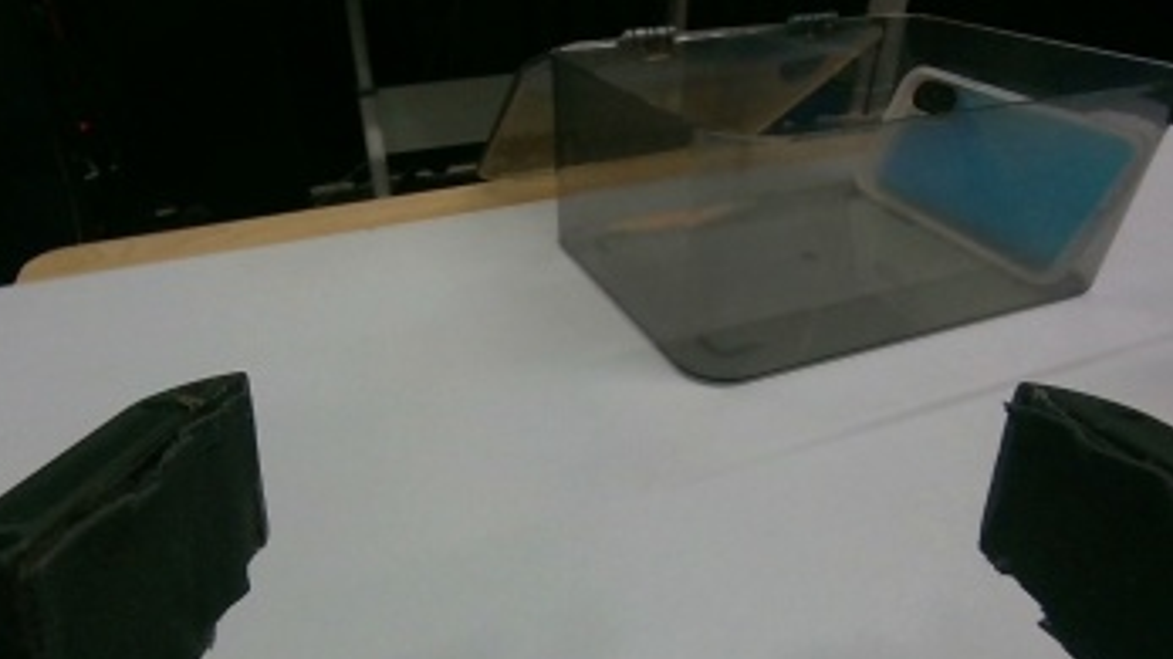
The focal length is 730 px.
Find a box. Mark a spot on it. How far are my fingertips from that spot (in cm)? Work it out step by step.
Where the fingertips would meet: at (621, 421), depth ≈ 11.2 cm
Box: at (856, 194), depth ≈ 25.4 cm
Forward = object depth - fingertip depth = 25.4 - 11.2 = 14.2 cm
Right of the fingertips ≈ 9.6 cm
Down from the fingertips ≈ -7.1 cm
Total distance = sqrt(forward^2 + right^2 + down^2) = sqrt(14.2^2 + 9.6^2 + (-7.1)^2) = 18.6 cm
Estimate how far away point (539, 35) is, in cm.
169.8
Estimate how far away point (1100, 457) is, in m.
0.076
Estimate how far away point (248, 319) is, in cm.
33.7
